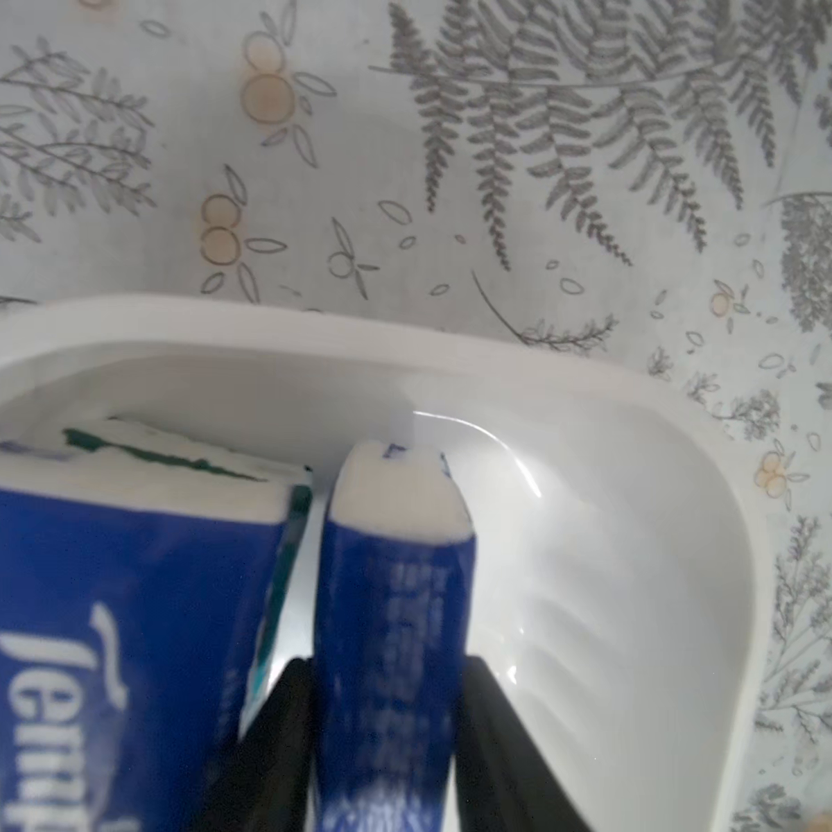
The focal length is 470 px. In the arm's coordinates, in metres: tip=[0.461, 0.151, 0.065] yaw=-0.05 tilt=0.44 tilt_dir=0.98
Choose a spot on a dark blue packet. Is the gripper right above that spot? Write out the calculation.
Dark blue packet: at (393, 577)
Going straight down, the gripper lands at: (386, 681)
Offset right in the image: about -0.003 m
Offset up in the image: about 0.029 m
Image right, in the arm's axes = (cos(yaw), sin(yaw)) = (cos(-0.05), sin(-0.05)) = (0.999, -0.050)
Image up, in the arm's axes = (-sin(yaw), cos(yaw)) = (0.050, 0.999)
Move = offset right * image right + offset up * image up = -0.003 * (0.999, -0.050) + 0.029 * (0.050, 0.999) = (-0.002, 0.029) m
New position = tip + move = (0.461, 0.151) + (-0.002, 0.029) = (0.459, 0.180) m
Distance to move = sqrt((-0.002)^2 + 0.029^2) = 0.029 m
Lined up (within 0.02 m)? 0.029 >= 0.02, so no
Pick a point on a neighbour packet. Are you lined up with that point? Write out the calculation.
Neighbour packet: at (99, 577)
Going straight down, the gripper lands at: (386, 681)
Offset right in the image: about -0.046 m
Offset up in the image: about 0.032 m
Image right, in the arm's axes = (cos(yaw), sin(yaw)) = (cos(-0.05), sin(-0.05)) = (0.999, -0.050)
Image up, in the arm's axes = (-sin(yaw), cos(yaw)) = (0.050, 0.999)
Move = offset right * image right + offset up * image up = -0.046 * (0.999, -0.050) + 0.032 * (0.050, 0.999) = (-0.044, 0.034) m
New position = tip + move = (0.461, 0.151) + (-0.044, 0.034) = (0.417, 0.185) m
Distance to move = sqrt((-0.044)^2 + 0.034^2) = 0.056 m
Lined up (within 0.02 m)? 0.056 >= 0.02, so no
